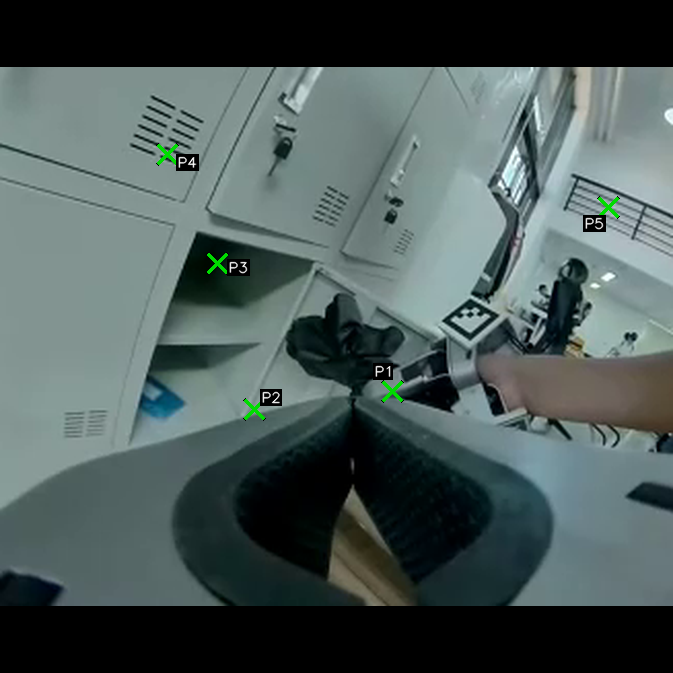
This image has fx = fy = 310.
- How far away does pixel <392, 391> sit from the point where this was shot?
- 35.8 centimeters
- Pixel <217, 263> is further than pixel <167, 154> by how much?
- 52.2 centimeters
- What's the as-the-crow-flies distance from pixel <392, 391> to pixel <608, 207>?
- 664.3 centimeters
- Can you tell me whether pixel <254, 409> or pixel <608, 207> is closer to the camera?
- pixel <254, 409>
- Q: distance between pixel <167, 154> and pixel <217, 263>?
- 53.9 centimeters
